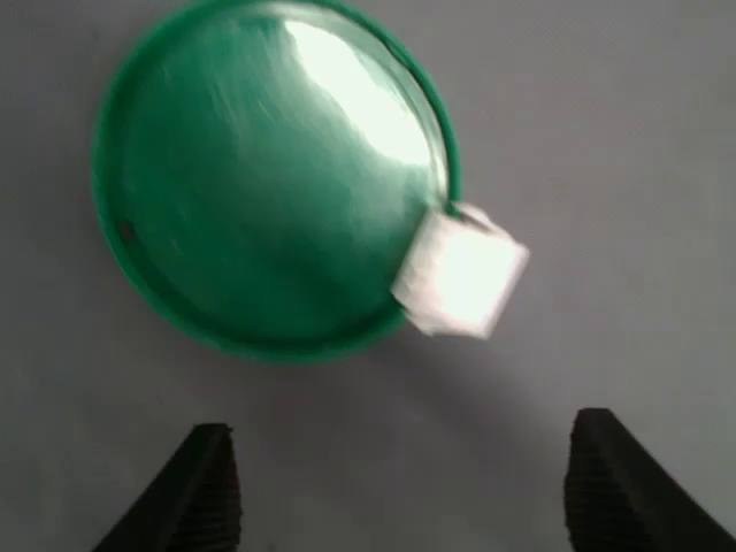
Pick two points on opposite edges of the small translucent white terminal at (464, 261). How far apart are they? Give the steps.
True size ≈ 3.2 cm
Edge pixels: (429, 333), (487, 217)
Apparent size = √((487 − 429)² + (333 − 217)²) = 130 px
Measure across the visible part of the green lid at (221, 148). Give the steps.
True size ≈ 8.0 cm
Edge pixels: (107, 96), (412, 236)
Apparent size = √((412 − 107)² + (236 − 96)²) = 336 px
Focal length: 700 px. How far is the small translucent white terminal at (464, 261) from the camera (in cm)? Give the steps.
Distance from the camera = focal length × true size / apparent size = 700 × 3.2 / 130 = 17.2 cm
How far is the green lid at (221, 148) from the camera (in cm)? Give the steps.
Distance from the camera = focal length × true size / apparent size = 700 × 8.0 / 336 = 16.7 cm
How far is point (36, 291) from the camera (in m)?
0.182
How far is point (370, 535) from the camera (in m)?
0.197
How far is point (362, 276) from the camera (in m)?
0.177
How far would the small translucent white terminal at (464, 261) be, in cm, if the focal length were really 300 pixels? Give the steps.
Distance from the camera = focal length × true size / apparent size = 300 × 3.2 / 130 = 7.4 cm
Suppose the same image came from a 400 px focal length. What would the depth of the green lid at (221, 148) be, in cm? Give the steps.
Distance from the camera = focal length × true size / apparent size = 400 × 8.0 / 336 = 9.5 cm
